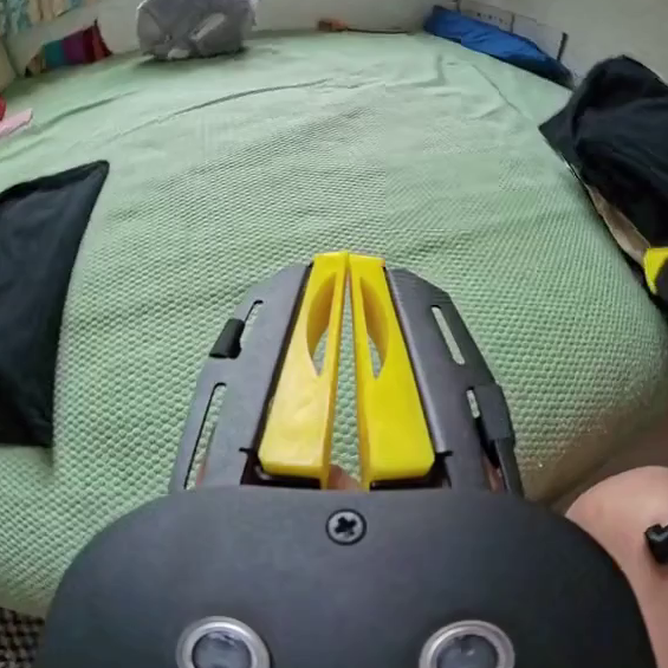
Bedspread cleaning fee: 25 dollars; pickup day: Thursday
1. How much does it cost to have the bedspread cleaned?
Cleaning the bedspread costs 25 dollars.
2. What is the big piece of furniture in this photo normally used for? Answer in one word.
Sleeping
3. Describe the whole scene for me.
The view looks over a gripper toward a bed with a textured light green cover. Dark fabric lies on the left and right sides, and a grey bundle and something blue sit toward the far end. Part of a person's bare skin shows at the lower right.
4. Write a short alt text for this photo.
A gripper with yellow fingers points across a green-covered bed with dark cloth on both sides.
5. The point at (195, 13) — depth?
0.681 m.
